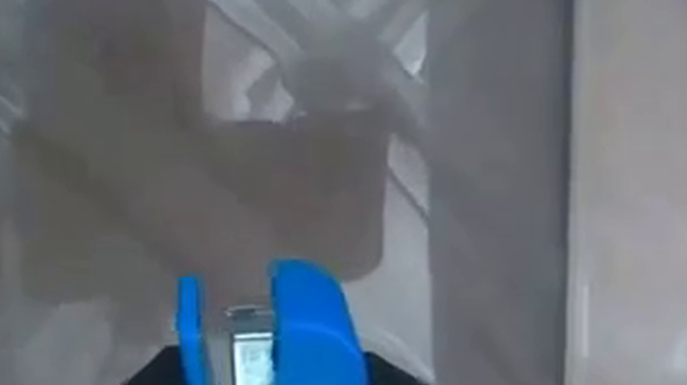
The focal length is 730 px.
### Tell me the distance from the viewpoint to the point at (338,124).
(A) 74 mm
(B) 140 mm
B

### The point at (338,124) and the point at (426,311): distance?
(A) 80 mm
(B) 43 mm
B

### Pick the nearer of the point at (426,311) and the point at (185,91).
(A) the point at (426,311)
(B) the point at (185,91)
B

